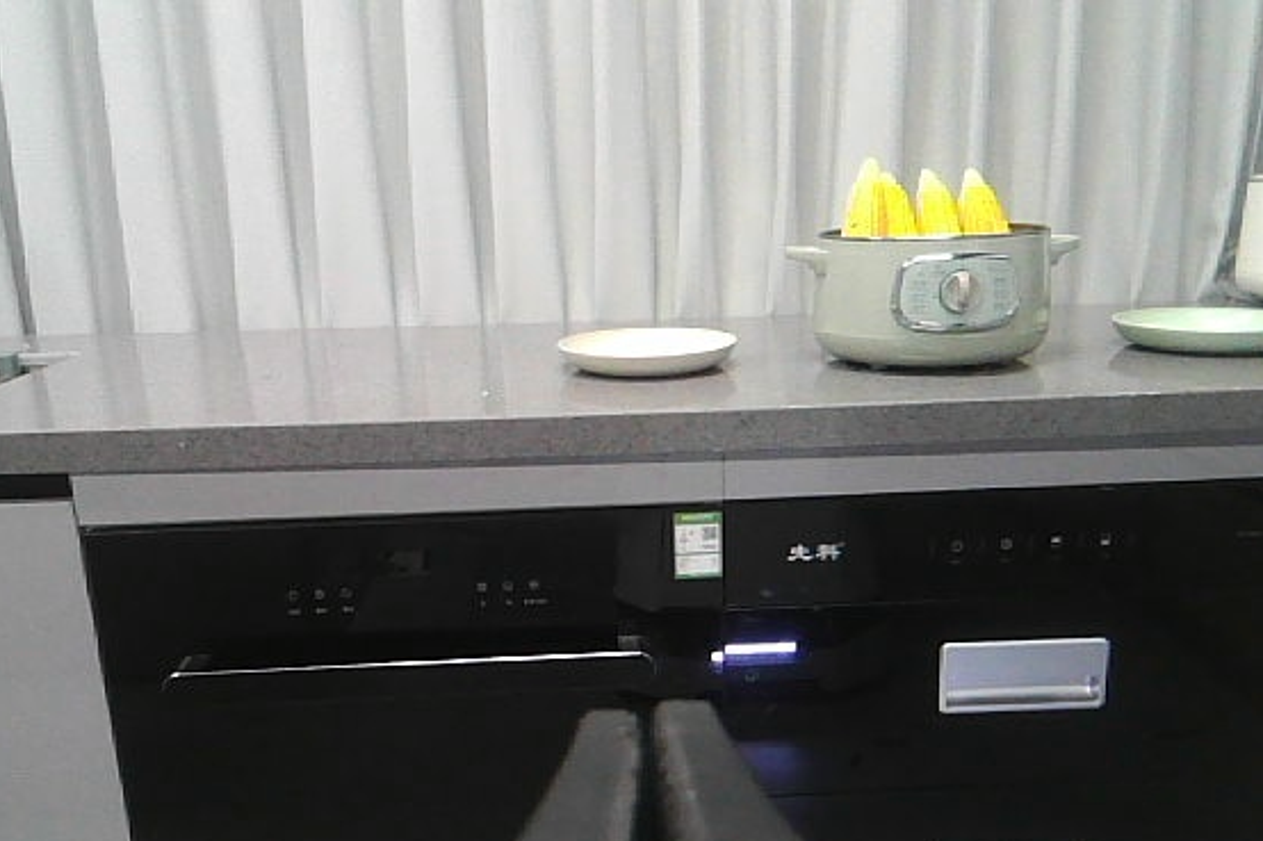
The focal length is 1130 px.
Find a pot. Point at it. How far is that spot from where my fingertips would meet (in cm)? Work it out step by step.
Where the fingertips would meet: at (643, 785), depth ≈ 12.0 cm
Pot: at (929, 301), depth ≈ 111.4 cm
Ahead = object depth − fingertip depth = 111.4 − 12.0 = 99.4 cm
Right of the fingertips ≈ 28.2 cm
Down from the fingertips ≈ -22.7 cm
Distance = √(ahead² + right² + down²) = √(99.4² + 28.2² + (-22.7)²) = 105.8 cm
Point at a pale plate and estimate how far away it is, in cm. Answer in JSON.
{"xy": [1161, 329], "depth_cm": 119.9}
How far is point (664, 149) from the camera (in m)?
1.56
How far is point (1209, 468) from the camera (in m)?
1.05
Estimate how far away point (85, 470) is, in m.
0.99
